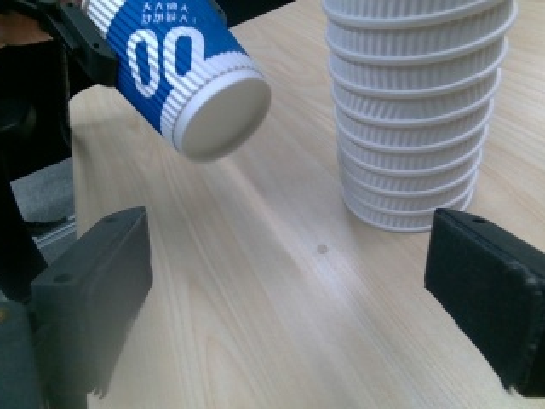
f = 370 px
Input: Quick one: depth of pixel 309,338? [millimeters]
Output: 188 millimeters
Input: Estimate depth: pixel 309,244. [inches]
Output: 9.0 inches
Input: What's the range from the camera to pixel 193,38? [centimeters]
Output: 17.0 centimeters
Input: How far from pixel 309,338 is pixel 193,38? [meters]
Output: 0.156 meters
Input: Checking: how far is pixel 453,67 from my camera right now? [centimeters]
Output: 15.0 centimeters
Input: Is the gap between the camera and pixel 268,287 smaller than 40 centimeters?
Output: yes
